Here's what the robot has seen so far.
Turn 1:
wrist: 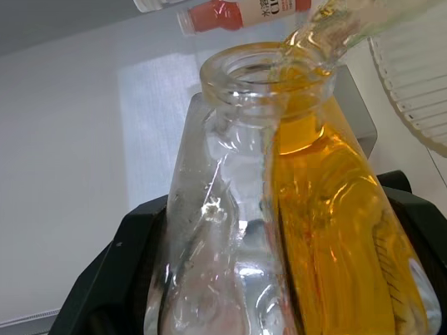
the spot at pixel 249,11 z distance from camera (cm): 47.3
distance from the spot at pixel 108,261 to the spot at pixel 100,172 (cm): 56.3
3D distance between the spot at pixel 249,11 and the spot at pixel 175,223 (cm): 46.9
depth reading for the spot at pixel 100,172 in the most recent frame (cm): 59.3
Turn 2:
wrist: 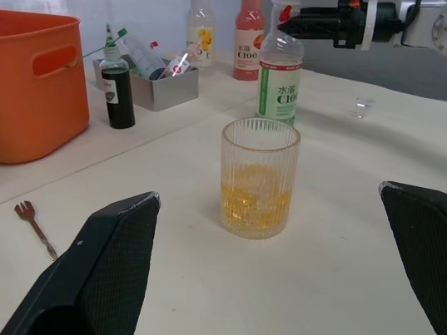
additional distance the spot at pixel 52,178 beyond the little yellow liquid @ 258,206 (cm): 10.1
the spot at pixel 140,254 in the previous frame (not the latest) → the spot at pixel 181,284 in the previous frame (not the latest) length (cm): 1.0
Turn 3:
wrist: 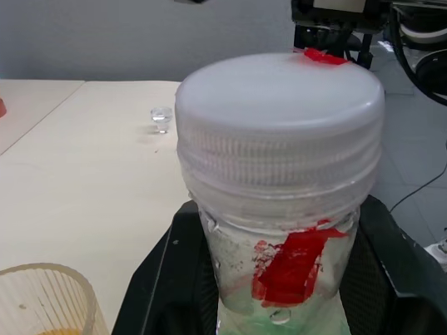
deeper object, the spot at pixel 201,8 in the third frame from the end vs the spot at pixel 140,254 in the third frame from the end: spot at pixel 201,8 in the third frame from the end
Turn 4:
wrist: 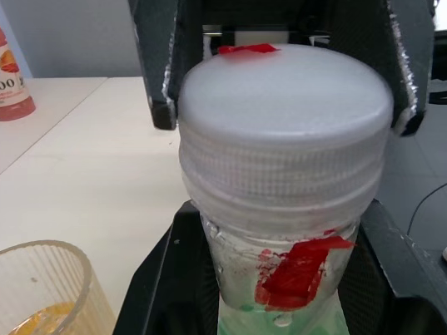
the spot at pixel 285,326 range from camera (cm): 7.2
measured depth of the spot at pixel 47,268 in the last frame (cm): 17.8
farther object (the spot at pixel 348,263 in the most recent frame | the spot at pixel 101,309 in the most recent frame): spot at pixel 101,309 in the most recent frame
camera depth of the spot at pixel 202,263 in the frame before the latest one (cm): 6.3
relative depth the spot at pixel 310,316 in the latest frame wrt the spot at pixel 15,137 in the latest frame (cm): -40.0
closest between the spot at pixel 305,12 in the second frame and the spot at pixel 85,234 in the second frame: spot at pixel 85,234 in the second frame
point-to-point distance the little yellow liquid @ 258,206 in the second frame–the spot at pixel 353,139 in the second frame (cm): 26.9
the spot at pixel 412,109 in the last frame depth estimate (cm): 5.5
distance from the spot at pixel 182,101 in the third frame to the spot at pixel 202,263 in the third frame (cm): 3.1
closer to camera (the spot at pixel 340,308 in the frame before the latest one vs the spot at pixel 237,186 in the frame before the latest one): spot at pixel 237,186 in the frame before the latest one
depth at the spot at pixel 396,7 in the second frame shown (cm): 39.4
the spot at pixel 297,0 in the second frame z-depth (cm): 40.9
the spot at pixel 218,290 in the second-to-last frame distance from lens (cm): 7.3
